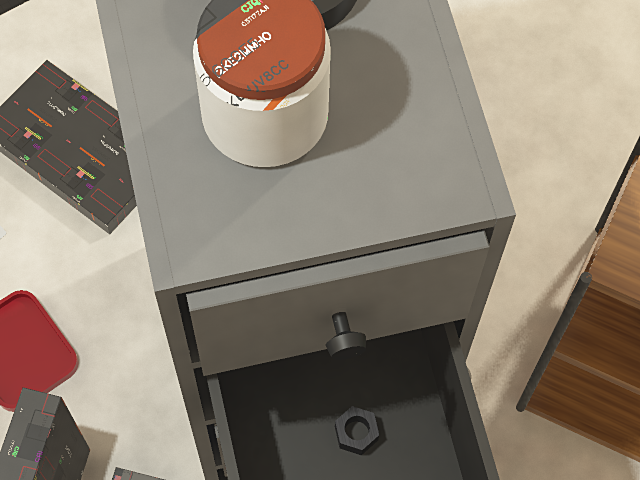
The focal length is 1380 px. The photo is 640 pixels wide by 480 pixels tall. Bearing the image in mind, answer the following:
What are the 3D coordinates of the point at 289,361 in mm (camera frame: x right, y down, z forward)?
(-25, 101, 1142)

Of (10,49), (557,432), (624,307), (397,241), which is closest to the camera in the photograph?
(397,241)

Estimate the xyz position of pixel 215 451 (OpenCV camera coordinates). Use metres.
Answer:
(-0.096, 0.194, 1.266)

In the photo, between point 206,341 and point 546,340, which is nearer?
point 206,341

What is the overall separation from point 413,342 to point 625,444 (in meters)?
0.38

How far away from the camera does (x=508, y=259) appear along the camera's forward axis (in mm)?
1521

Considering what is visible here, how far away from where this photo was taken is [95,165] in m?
1.53

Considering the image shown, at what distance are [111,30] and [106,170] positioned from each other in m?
0.61

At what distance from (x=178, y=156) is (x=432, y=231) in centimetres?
17.0

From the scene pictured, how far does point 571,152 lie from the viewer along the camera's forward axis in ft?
5.17

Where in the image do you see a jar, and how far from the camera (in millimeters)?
[263, 78], 796 millimeters

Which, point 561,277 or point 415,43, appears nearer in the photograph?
point 415,43

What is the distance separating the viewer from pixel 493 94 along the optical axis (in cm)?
160.4

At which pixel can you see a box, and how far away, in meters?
[69, 144], 1.541 meters

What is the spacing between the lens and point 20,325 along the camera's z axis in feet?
4.86

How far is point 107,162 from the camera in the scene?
5.028 feet

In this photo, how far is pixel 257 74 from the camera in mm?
797

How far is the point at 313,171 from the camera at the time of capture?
88.4 centimetres

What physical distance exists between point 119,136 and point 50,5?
21.5 centimetres
